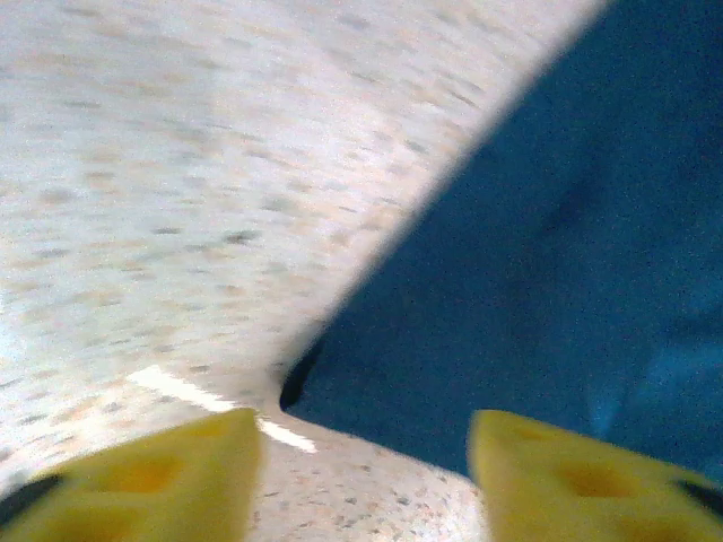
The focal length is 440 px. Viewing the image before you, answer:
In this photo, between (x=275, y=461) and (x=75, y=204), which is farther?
(x=275, y=461)

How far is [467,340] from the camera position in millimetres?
146

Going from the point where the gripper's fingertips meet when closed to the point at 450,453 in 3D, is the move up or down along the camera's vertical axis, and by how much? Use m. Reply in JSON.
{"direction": "down", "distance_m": 0.035}

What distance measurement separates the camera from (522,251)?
0.463 feet

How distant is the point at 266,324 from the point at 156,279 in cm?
3.0

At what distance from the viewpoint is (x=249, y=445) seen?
84 millimetres

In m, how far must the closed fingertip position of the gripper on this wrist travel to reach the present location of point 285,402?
0.04

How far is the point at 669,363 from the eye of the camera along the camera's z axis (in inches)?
7.53

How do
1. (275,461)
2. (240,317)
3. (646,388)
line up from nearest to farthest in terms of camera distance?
(240,317) < (275,461) < (646,388)

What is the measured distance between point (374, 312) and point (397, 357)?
0.02 m

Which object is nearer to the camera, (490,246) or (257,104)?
(257,104)

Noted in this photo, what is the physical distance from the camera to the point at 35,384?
9.8 cm

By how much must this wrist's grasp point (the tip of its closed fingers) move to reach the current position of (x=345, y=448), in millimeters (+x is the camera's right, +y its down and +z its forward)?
(-7, 24, 51)

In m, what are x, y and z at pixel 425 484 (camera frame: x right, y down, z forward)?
(0.024, 0.082, 0.167)

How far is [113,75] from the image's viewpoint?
8.6 cm

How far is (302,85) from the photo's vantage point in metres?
0.10

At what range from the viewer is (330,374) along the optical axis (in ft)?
0.43

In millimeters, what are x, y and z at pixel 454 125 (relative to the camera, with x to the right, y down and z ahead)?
(26, -40, 121)

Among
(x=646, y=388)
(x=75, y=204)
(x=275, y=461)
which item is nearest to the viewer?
(x=75, y=204)

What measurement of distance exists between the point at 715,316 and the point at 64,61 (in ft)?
0.80

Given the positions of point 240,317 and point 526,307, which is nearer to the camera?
point 240,317

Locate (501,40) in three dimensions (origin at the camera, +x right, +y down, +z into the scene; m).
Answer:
(0.038, -0.062, 0.118)

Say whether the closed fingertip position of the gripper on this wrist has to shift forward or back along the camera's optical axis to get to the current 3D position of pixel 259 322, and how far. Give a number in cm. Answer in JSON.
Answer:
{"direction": "forward", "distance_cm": 2.3}

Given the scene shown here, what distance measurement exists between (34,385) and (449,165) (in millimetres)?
116

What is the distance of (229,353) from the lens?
115 mm

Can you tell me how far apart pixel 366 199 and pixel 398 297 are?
0.03m

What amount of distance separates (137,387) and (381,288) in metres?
0.07
